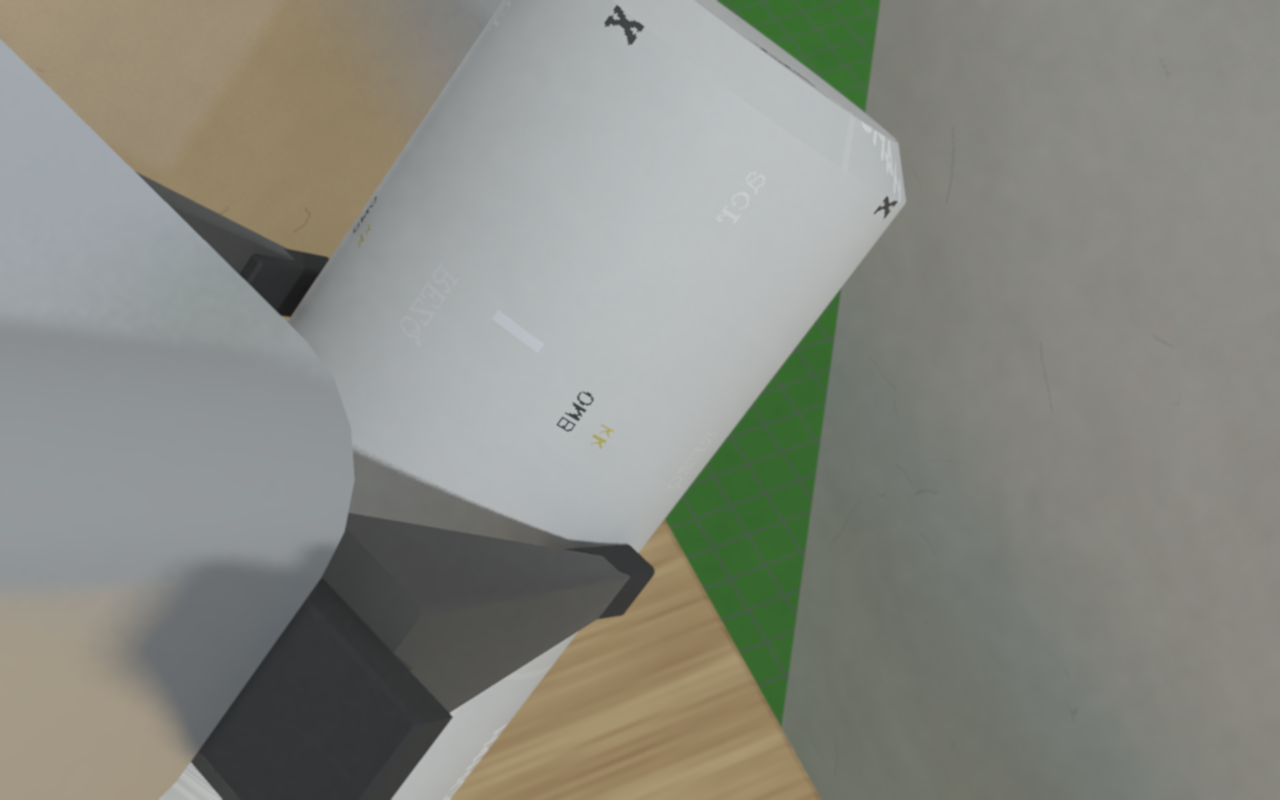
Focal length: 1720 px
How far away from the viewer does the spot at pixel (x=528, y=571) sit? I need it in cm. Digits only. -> 20.1
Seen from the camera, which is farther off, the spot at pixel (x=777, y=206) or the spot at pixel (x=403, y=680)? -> spot at pixel (x=777, y=206)
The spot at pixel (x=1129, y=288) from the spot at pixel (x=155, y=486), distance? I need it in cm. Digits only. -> 36.3
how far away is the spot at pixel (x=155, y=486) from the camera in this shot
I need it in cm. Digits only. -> 13.4
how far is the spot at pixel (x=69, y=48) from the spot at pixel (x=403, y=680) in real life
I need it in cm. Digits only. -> 28.6
